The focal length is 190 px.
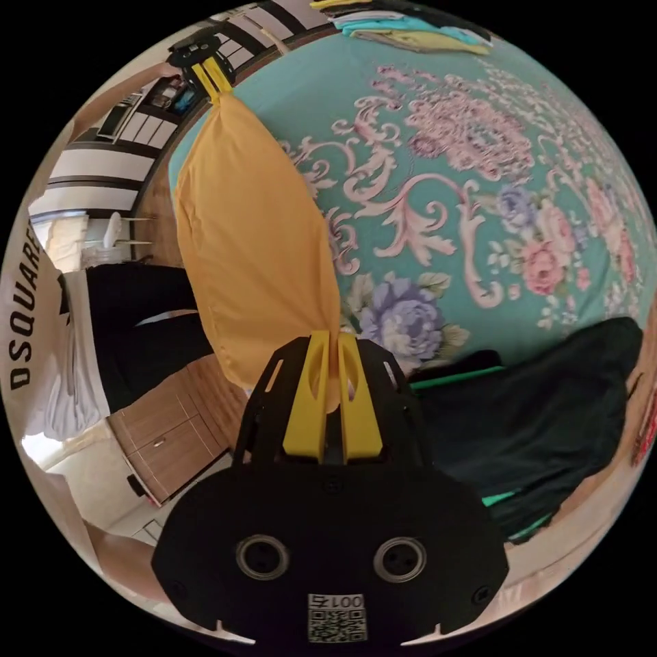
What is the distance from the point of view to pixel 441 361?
0.234m

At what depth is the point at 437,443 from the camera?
18.4cm

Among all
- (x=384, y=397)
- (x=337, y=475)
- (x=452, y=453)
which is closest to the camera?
(x=337, y=475)

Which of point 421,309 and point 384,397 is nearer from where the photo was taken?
point 384,397

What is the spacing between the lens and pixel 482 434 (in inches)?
6.32

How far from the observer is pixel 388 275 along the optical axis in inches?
9.18

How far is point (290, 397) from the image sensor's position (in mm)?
75

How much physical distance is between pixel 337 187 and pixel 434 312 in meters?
0.216

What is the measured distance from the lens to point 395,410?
2.76 inches

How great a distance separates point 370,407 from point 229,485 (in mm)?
57

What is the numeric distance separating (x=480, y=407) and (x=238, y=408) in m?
1.655

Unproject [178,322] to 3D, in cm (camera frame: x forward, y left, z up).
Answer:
(44.6, 43.2, 3.3)

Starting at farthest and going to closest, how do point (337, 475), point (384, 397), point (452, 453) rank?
point (452, 453) → point (384, 397) → point (337, 475)

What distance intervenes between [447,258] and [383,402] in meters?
0.217

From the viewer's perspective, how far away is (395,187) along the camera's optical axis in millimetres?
200

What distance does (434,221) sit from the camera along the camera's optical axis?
0.197 m

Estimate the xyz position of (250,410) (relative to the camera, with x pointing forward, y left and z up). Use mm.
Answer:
(69, 32, -30)

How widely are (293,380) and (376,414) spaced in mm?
38

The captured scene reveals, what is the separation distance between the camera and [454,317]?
0.217 meters

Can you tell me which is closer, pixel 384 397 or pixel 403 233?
pixel 384 397

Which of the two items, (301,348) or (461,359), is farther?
(461,359)

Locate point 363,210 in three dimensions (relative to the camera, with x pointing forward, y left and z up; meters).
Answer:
(0.222, -0.043, 0.164)

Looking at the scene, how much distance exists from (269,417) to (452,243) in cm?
26.2
